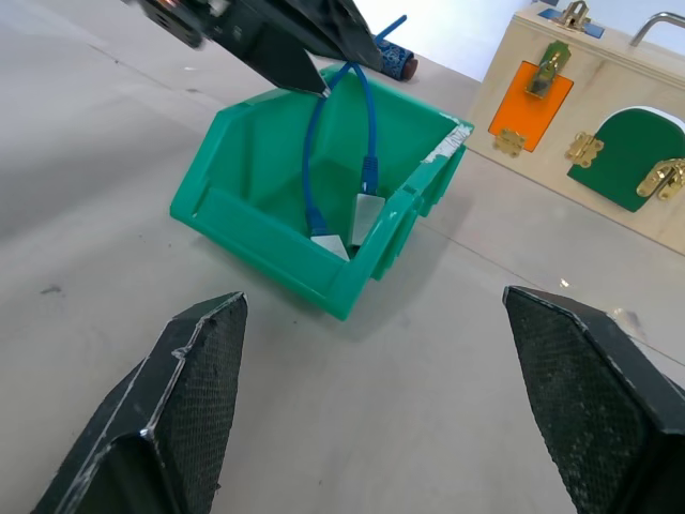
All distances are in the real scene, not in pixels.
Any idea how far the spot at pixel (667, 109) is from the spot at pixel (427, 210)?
approximately 8.7 in

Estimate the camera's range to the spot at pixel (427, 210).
approximately 12.4 in

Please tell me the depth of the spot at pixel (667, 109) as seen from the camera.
approximately 13.4 in

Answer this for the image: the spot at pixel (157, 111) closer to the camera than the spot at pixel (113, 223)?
nope

